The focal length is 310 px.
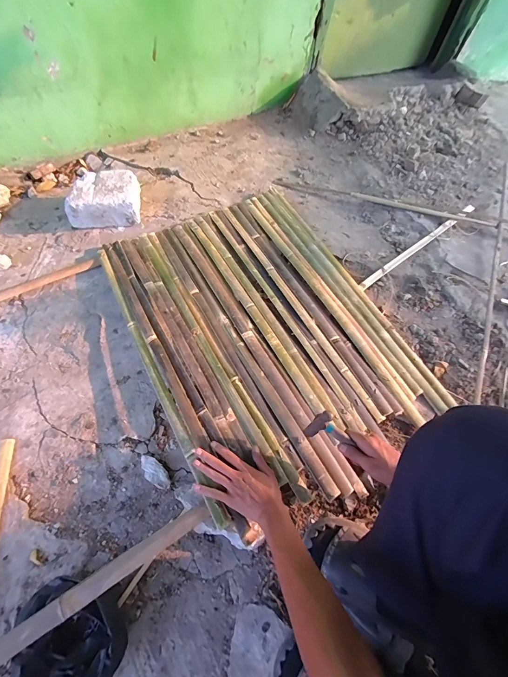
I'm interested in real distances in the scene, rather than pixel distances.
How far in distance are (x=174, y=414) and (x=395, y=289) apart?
839 millimetres

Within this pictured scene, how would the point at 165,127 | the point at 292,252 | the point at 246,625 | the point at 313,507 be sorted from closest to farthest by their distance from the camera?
the point at 246,625
the point at 313,507
the point at 292,252
the point at 165,127

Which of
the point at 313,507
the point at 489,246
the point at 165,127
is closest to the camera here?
the point at 313,507

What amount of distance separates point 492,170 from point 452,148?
21.8 centimetres

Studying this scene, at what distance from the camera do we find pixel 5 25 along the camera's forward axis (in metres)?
0.960

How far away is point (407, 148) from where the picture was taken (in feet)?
4.704

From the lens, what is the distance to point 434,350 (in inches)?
36.85

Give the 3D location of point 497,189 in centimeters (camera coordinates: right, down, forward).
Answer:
(109.4, -66.8, 140.0)

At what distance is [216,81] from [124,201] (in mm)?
787

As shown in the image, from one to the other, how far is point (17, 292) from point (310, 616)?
110.3cm

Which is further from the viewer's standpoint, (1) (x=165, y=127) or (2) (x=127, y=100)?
(1) (x=165, y=127)

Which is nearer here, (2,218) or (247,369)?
(247,369)

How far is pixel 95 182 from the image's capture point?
109.1cm

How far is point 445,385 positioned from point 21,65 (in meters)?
1.689

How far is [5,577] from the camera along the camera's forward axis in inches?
23.92

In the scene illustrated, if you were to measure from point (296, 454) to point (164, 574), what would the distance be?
36.4 cm

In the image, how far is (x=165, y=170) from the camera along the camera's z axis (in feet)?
4.276

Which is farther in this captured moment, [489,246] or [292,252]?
[489,246]

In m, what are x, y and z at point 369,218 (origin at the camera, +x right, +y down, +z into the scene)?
(0.459, -0.473, 1.231)

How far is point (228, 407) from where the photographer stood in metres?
0.729

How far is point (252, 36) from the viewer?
1.287 m

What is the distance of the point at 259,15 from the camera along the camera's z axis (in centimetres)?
125.3

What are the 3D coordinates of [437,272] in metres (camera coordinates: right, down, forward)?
(0.659, -0.235, 1.112)
